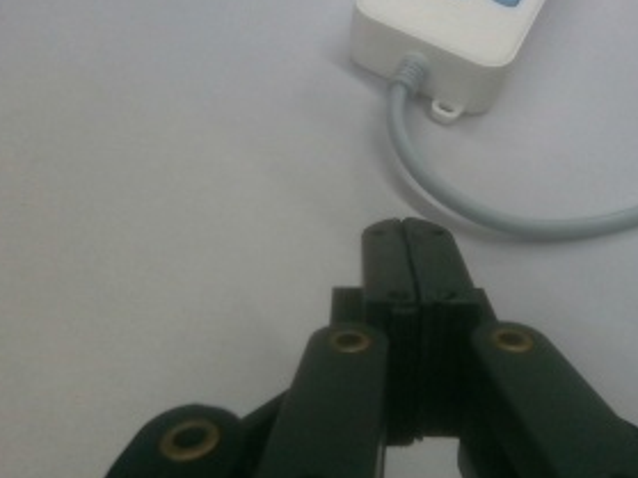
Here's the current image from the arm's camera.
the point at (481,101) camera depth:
202 mm
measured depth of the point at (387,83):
218 mm
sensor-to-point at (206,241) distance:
179 mm
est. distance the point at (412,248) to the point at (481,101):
133 mm
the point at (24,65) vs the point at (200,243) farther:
The point at (24,65)
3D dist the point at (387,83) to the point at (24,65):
154 mm
